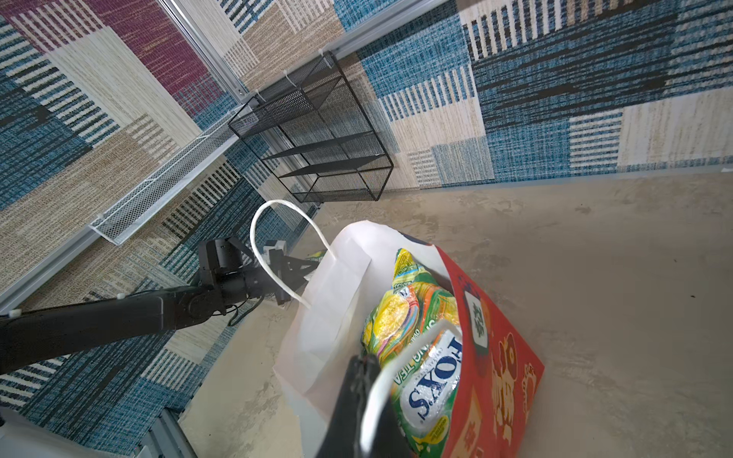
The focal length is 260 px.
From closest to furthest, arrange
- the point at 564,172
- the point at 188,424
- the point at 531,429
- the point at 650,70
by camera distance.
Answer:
the point at 531,429
the point at 650,70
the point at 564,172
the point at 188,424

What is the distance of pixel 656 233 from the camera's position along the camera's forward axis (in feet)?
1.236

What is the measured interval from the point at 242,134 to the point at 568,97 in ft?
2.378

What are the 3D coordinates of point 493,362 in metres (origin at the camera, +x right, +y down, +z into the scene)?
(0.106, 0.103, 0.207)

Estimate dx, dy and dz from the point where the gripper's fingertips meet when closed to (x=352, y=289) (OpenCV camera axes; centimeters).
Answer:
(-1.0, 2.0, 20.9)

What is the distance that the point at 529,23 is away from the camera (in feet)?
1.318

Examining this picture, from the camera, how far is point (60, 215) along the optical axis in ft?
1.739

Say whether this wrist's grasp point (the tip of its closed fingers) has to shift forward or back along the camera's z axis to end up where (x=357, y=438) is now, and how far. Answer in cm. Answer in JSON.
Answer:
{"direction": "back", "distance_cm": 3.3}

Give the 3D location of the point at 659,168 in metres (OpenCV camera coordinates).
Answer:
(0.525, -0.095, 0.453)

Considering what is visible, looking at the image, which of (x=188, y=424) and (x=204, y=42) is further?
(x=204, y=42)

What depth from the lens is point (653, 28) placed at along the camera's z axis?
13.77 inches

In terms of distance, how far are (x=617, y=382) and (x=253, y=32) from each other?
2.924ft

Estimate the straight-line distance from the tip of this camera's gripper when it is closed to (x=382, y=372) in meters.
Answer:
0.015

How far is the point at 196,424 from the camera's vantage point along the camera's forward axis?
0.581m

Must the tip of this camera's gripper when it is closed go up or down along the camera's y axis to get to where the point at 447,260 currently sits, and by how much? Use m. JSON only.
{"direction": "up", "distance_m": 0.024}

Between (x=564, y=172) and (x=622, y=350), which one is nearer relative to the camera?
(x=622, y=350)

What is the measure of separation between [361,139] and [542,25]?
41.2cm

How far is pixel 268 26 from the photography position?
59.4 centimetres

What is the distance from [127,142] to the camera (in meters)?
0.608

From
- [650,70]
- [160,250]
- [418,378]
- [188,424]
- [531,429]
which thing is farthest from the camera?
[160,250]

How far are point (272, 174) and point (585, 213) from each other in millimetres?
843

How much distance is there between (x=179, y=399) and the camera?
27.43 inches

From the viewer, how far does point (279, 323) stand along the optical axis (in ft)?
2.154

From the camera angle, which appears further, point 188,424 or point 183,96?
point 183,96

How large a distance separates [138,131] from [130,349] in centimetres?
49.4

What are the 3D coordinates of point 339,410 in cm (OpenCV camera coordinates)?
(-0.6, 4.6, 6.9)

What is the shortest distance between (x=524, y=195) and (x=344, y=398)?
22.94 inches
